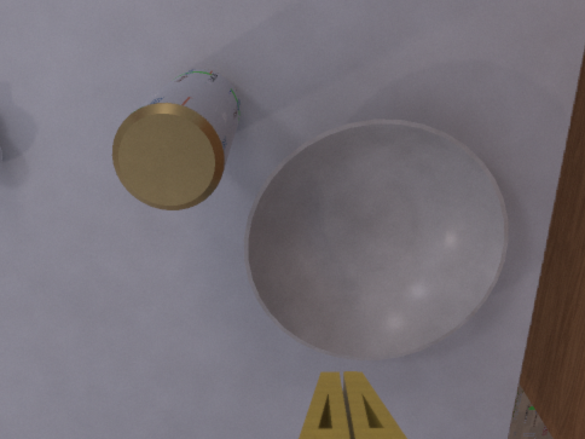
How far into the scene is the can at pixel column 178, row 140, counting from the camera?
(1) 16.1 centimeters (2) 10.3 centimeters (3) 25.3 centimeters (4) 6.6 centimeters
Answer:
(3)
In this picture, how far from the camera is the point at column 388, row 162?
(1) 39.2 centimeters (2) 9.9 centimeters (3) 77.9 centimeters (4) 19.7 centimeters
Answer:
(1)
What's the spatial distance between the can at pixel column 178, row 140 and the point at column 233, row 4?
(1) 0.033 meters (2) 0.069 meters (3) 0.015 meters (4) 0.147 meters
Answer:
(4)
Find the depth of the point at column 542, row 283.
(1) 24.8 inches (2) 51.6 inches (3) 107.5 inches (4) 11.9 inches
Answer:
(1)
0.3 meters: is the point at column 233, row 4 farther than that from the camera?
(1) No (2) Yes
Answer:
(2)
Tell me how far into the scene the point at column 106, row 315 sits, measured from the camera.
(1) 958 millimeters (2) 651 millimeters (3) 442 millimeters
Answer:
(3)
